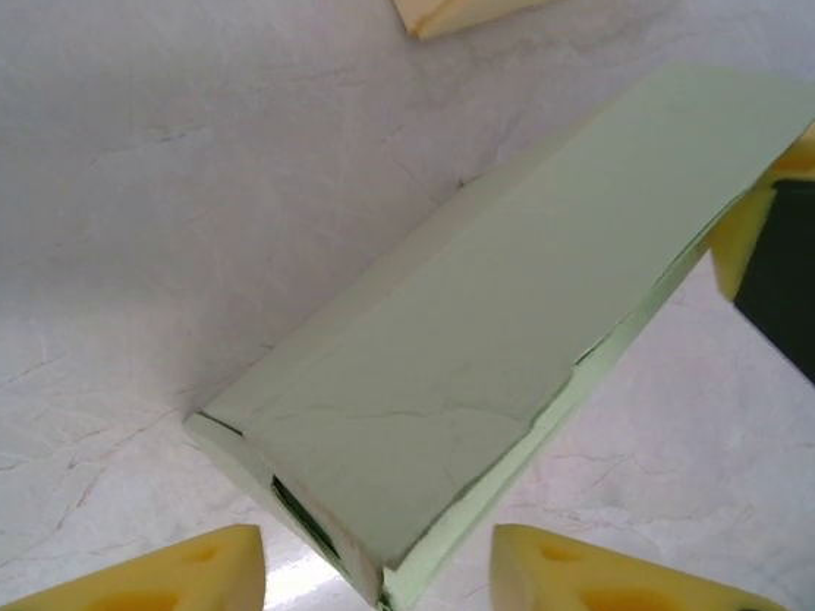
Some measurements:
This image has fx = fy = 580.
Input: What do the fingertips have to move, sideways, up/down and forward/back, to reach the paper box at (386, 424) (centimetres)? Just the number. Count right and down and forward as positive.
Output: (+0.1, -2.0, +0.9)
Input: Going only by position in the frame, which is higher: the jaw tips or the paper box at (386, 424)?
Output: the paper box at (386, 424)
